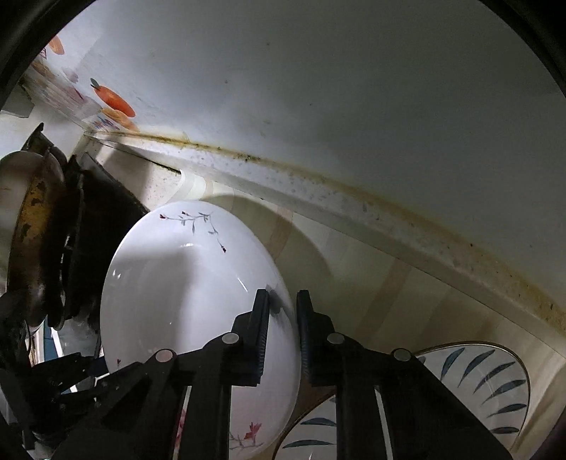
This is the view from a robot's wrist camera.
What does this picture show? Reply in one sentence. A black gripper is over a white plate with a floral pattern, beside another plate with dark leaf-like marks, on a light surface next to a pale wall with a stained strip along its base.
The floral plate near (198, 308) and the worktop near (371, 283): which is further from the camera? floral plate
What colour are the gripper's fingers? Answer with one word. Black
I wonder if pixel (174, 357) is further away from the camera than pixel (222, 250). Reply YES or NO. NO
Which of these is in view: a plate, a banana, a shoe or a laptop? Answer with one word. Plate
